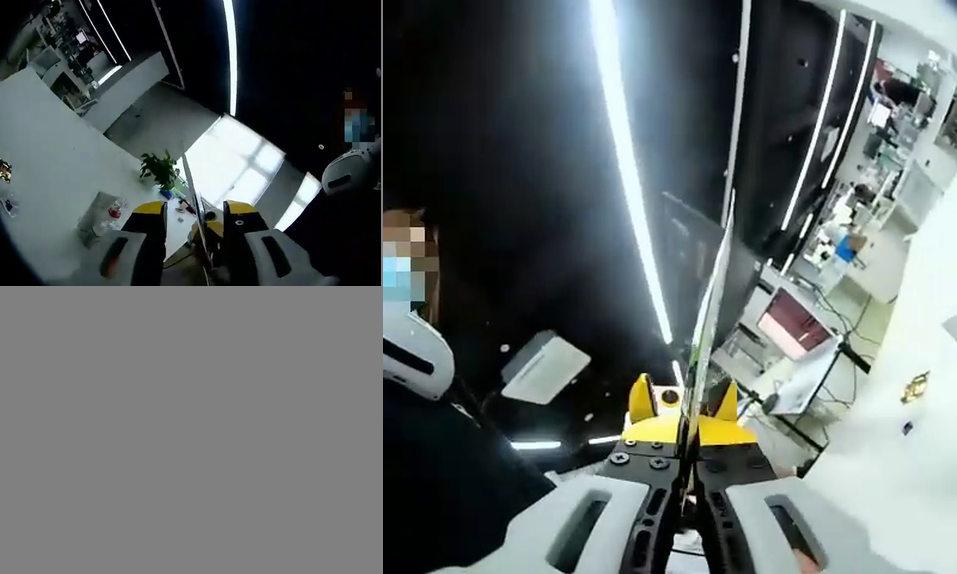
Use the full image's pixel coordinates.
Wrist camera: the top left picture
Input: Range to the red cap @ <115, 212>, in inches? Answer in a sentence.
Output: The z-distance from the camera to the red cap @ <115, 212> is 10.6 inches.
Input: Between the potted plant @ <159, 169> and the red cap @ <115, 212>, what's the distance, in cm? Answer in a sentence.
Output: The distance from the potted plant @ <159, 169> to the red cap @ <115, 212> is 82.1 centimetres.
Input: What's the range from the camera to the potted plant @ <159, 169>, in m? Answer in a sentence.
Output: The distance from the camera to the potted plant @ <159, 169> is 1.087 metres.
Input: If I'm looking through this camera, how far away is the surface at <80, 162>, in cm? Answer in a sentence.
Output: The distance from the camera to the surface at <80, 162> is 47.4 centimetres.
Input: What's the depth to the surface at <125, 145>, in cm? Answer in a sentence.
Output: Seen from the camera, the surface at <125, 145> lies at a depth of 322.2 centimetres.
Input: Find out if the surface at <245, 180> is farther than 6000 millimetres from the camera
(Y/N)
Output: N
